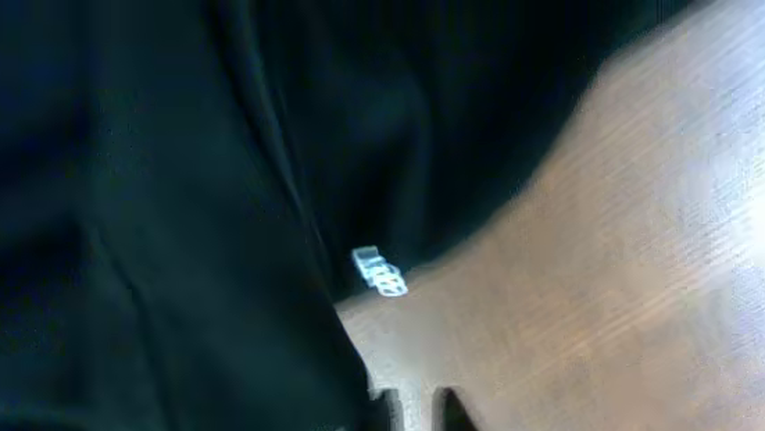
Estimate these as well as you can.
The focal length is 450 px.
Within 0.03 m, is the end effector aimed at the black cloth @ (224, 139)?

no

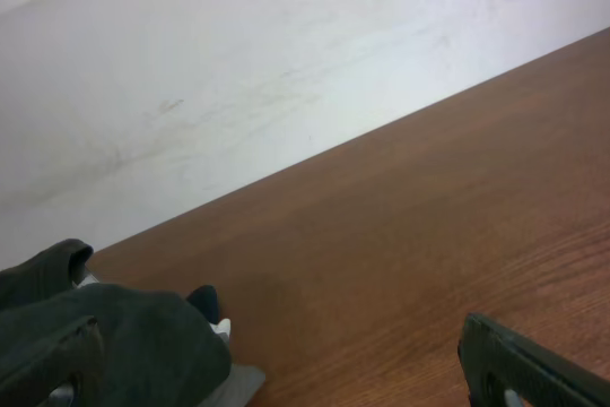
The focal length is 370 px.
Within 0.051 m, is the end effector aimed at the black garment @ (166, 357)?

no

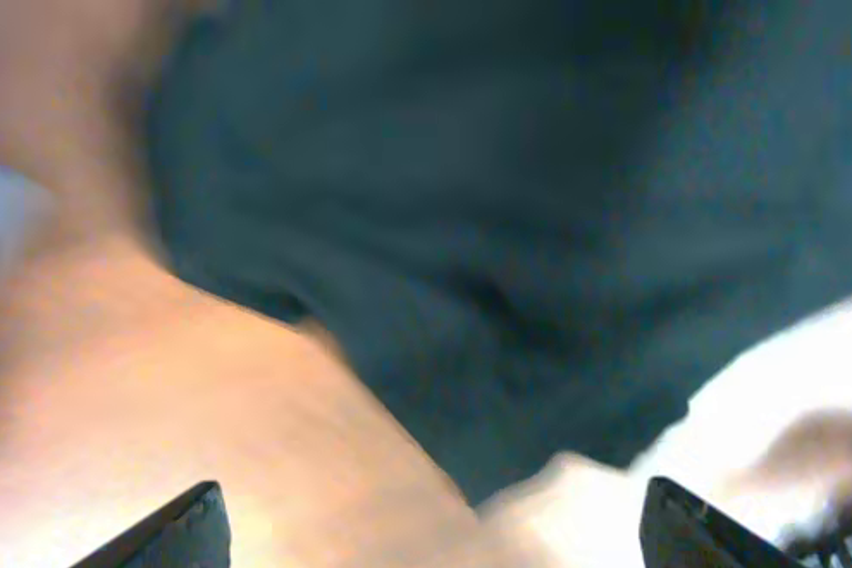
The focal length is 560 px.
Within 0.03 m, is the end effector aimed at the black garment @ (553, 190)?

no

